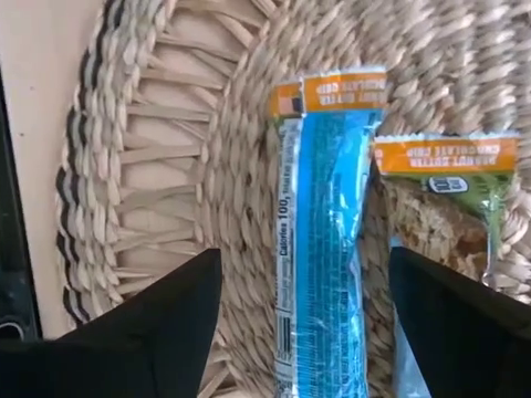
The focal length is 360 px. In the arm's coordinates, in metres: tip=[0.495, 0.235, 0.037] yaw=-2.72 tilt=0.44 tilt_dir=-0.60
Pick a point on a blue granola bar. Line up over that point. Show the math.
Blue granola bar: pixel (324, 222)
Going straight down, the gripper lands at: (310, 255)
Gap right in the picture: about 0.005 m
Gap up in the picture: about 0.011 m
Picture right, in the arm's axes = (cos(yaw), sin(yaw)) = (cos(-2.72), sin(-2.72)) = (-0.912, -0.409)
Picture up, in the arm's axes = (-sin(yaw), cos(yaw)) = (0.409, -0.912)
Move = gap right * picture right + gap up * picture up = 0.005 * (-0.912, -0.409) + 0.011 * (0.409, -0.912) = (0.000, -0.012) m
New position = tip + move = (0.495, 0.235) + (0.000, -0.012) = (0.495, 0.223) m
Length of the move = sqrt(0.000^2 + (-0.012)^2) = 0.012 m
Already lined up (within 0.02 m)? 0.012 < 0.02, so yes
